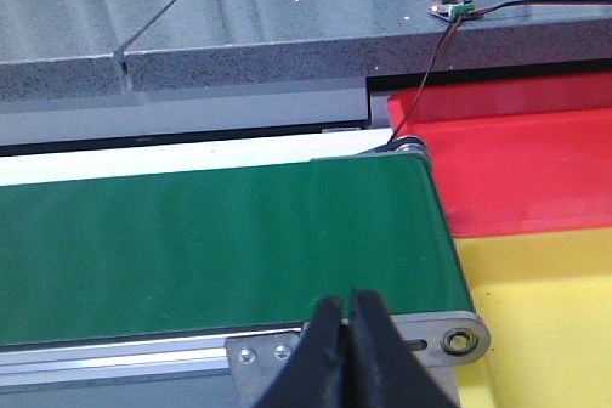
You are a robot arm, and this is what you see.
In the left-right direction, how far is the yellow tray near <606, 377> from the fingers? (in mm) right 129
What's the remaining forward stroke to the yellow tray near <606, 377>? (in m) 0.155
